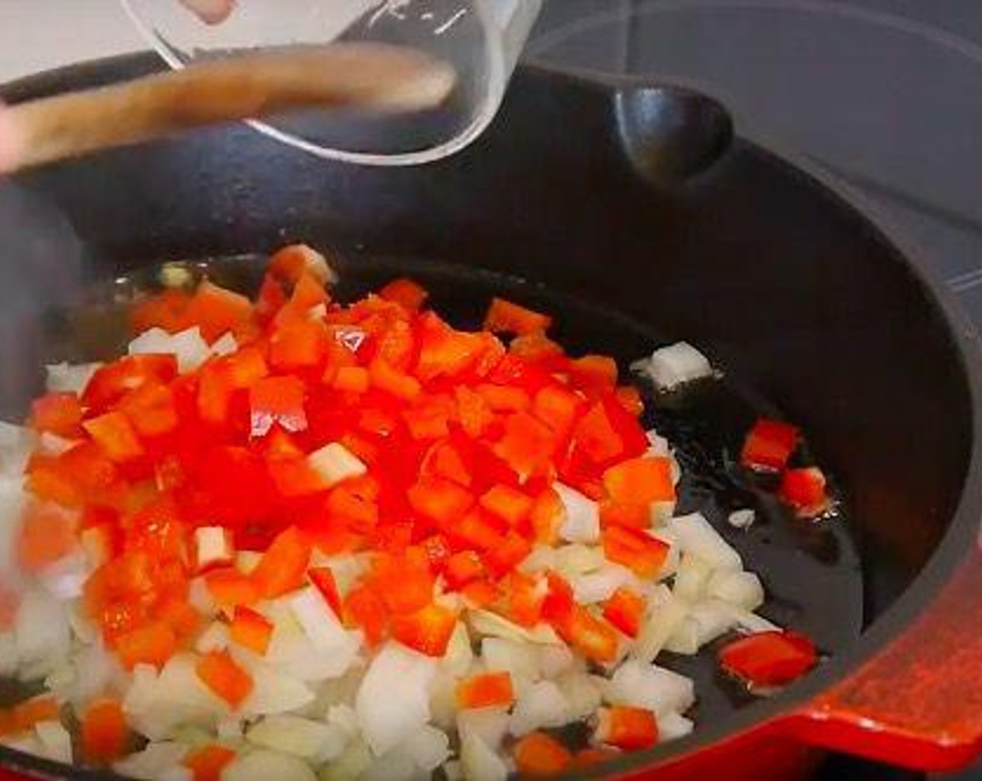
1. Let's figure out how wide the diced red bell pepper located at (769, 657) is. I need it in cm. A rough figure will do.
1 cm
2. What is the longest dimension of the diced red bell pepper located at (769, 657) in cm? A rough figure will do.
2 cm
3. In the real world, how long is the diced white onion located at (394, 696) in cm? A rough figure will do.
2 cm
